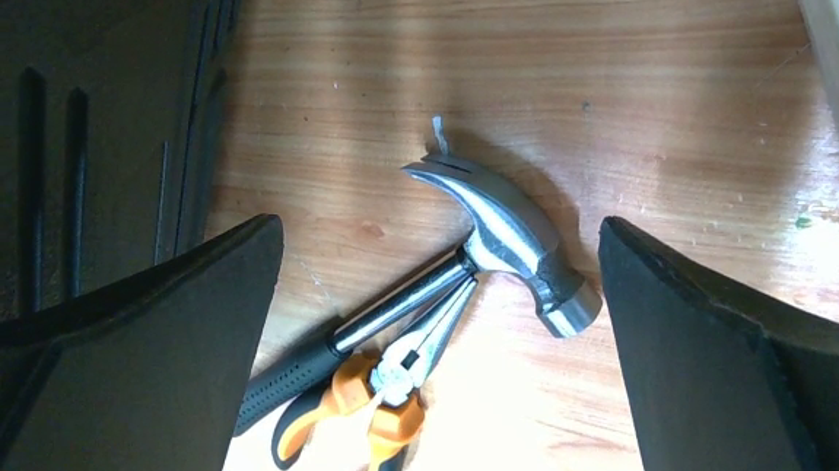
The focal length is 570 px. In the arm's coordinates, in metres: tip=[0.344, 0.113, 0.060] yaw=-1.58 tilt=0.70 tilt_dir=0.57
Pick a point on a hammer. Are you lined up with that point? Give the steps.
Hammer: at (514, 239)
Spot straight below the gripper: (480, 196)
Gap right in the picture ≈ 0.012 m
Gap up in the picture ≈ -0.012 m
Picture right, in the arm's axes = (cos(yaw), sin(yaw)) = (cos(-1.58), sin(-1.58)) = (-0.009, -1.000)
Picture up, in the arm's axes = (-sin(yaw), cos(yaw)) = (1.000, -0.009)
Move = gap right * picture right + gap up * picture up = 0.012 * (-0.009, -1.000) + (-0.012) * (1.000, -0.009) = (-0.012, -0.012) m
Target = tip + move = (0.344, 0.113) + (-0.012, -0.012) = (0.332, 0.101) m
Distance to move = sqrt((-0.012)^2 + (-0.012)^2) = 0.017 m
Lined up (within 0.02 m)? 0.017 < 0.02, so yes
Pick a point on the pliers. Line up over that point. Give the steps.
Pliers: at (394, 375)
Spot straight below the gripper: (480, 196)
Gap right in the picture ≈ -0.035 m
Gap up in the picture ≈ -0.079 m
Picture right, in the arm's axes = (cos(yaw), sin(yaw)) = (cos(-1.58), sin(-1.58)) = (-0.009, -1.000)
Picture up, in the arm's axes = (-sin(yaw), cos(yaw)) = (1.000, -0.009)
Move = gap right * picture right + gap up * picture up = -0.035 * (-0.009, -1.000) + (-0.079) * (1.000, -0.009) = (-0.079, 0.036) m
Target = tip + move = (0.344, 0.113) + (-0.079, 0.036) = (0.265, 0.149) m
Distance to move = sqrt((-0.079)^2 + 0.036^2) = 0.087 m
Already lined up (within 0.02 m)? 0.087 >= 0.02, so no
